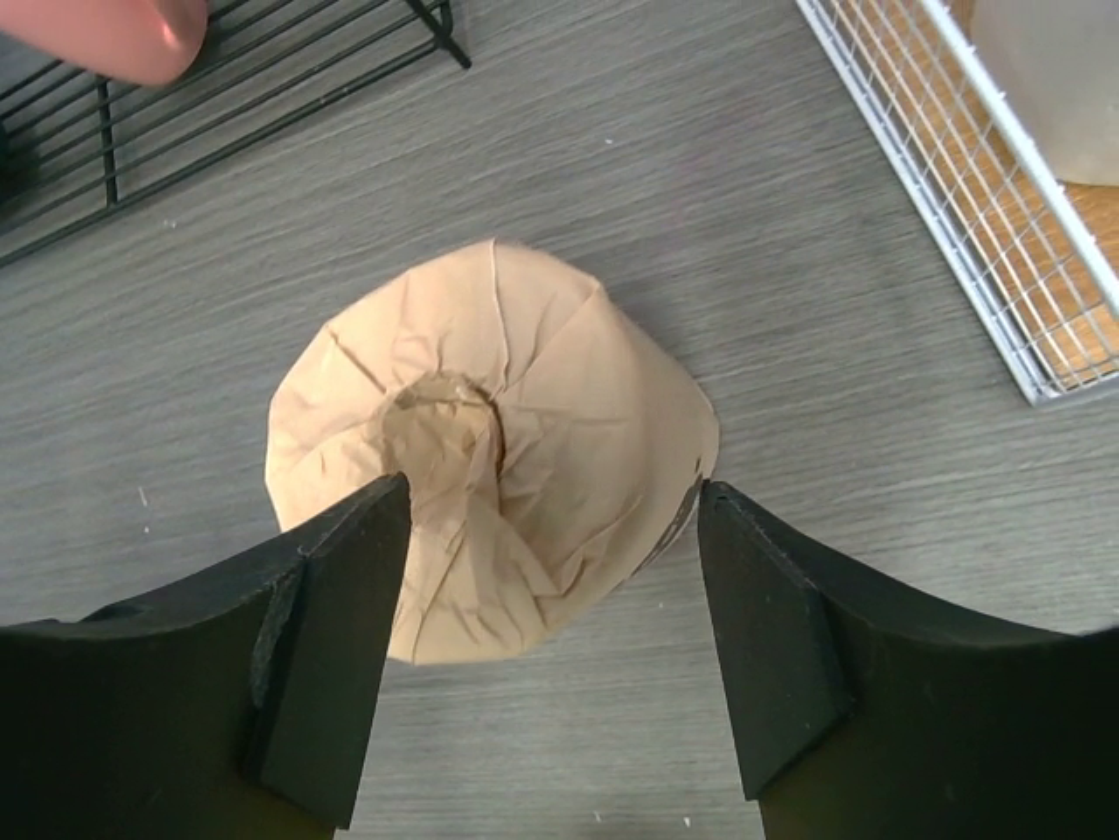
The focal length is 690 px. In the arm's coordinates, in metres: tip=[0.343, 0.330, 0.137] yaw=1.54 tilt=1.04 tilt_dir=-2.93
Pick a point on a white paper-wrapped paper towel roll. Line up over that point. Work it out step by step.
White paper-wrapped paper towel roll: pixel (553, 445)
Spot straight below the gripper: (561, 501)
Error right in the picture ≈ -0.002 m
Error up in the picture ≈ 0.013 m
Picture right, in the arm's axes = (cos(yaw), sin(yaw)) = (cos(1.54), sin(1.54)) = (0.031, 1.000)
Picture up, in the arm's axes = (-sin(yaw), cos(yaw)) = (-1.000, 0.031)
Move = error right * picture right + error up * picture up = -0.002 * (0.031, 1.000) + 0.013 * (-1.000, 0.031) = (-0.013, -0.002) m
New position = tip + move = (0.343, 0.330) + (-0.013, -0.002) = (0.330, 0.328) m
Length of the move = sqrt((-0.013)^2 + (-0.002)^2) = 0.013 m
Lined up before the move (within 0.02 m)? 0.013 < 0.02, so yes
